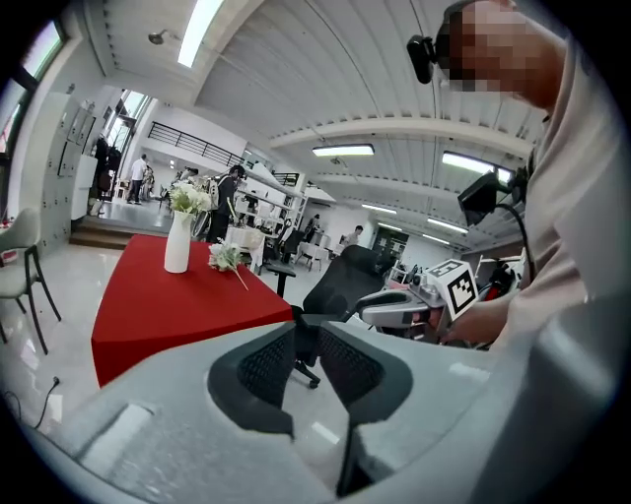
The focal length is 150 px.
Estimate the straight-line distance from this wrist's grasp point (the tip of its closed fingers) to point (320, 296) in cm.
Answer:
113.6

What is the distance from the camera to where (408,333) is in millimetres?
210

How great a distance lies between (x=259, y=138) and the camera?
3.030 m

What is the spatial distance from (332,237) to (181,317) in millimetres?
5563

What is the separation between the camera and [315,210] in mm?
5703

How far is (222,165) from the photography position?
681.4 centimetres

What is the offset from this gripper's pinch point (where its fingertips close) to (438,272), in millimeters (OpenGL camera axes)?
(196, 15, -90)

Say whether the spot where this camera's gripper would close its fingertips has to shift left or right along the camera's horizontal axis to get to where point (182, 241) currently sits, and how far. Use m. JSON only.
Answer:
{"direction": "left", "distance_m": 0.506}

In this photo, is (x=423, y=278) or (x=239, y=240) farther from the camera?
(x=239, y=240)

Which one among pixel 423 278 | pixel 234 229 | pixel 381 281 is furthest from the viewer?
pixel 234 229

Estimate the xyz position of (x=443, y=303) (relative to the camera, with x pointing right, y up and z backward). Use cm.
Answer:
(18.9, -8.0, -16.9)

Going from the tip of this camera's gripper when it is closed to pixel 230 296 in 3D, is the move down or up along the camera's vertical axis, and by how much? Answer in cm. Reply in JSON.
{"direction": "down", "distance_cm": 12.5}

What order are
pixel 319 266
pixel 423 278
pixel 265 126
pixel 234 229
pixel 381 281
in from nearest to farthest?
pixel 423 278
pixel 381 281
pixel 234 229
pixel 265 126
pixel 319 266

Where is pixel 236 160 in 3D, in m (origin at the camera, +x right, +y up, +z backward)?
(-4.353, 5.019, -7.246)

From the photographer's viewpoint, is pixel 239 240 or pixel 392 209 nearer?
pixel 239 240

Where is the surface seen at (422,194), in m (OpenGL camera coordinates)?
(2.691, 1.342, -3.072)

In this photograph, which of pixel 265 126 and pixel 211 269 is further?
pixel 265 126

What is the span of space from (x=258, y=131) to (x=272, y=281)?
11.316 feet

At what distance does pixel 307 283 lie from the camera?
326.5 centimetres

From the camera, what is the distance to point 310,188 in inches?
219.25

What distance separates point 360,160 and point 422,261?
4.178 meters

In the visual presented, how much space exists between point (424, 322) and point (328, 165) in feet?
14.535

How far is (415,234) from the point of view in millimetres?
4929

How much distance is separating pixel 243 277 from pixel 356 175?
164.03 inches

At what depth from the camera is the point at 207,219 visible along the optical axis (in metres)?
1.857

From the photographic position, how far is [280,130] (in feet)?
8.903

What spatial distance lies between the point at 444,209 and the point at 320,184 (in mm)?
4005
